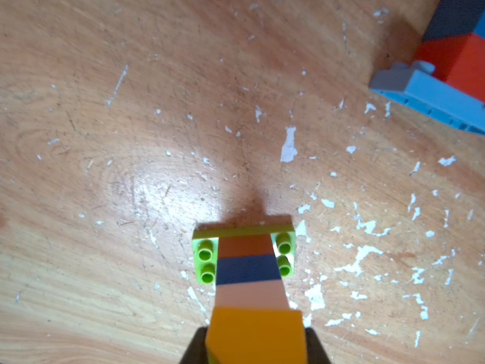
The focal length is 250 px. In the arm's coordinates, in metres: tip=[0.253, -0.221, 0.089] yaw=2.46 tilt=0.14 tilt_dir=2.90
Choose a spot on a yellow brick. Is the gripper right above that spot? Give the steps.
Yellow brick: at (258, 361)
Spot straight below the gripper: (244, 280)
Offset right in the image ~ -0.001 m
Offset up in the image ~ 0.014 m, after correcting for the viewing angle (in raw pixels, the point is below the landing spot)
Image right, in the arm's axes = (cos(yaw), sin(yaw)) = (cos(2.46), sin(2.46)) = (-0.777, 0.630)
Image up, in the arm's axes = (-sin(yaw), cos(yaw)) = (-0.630, -0.777)
Move = offset right * image right + offset up * image up = -0.001 * (-0.777, 0.630) + 0.014 * (-0.630, -0.777) = (-0.008, -0.012) m
New position = tip + move = (0.253, -0.221) + (-0.008, -0.012) = (0.245, -0.233) m
Distance to move = sqrt((-0.008)**2 + (-0.012)**2) = 0.014 m
Lined up (within 0.02 m)? 0.014 < 0.02, so yes
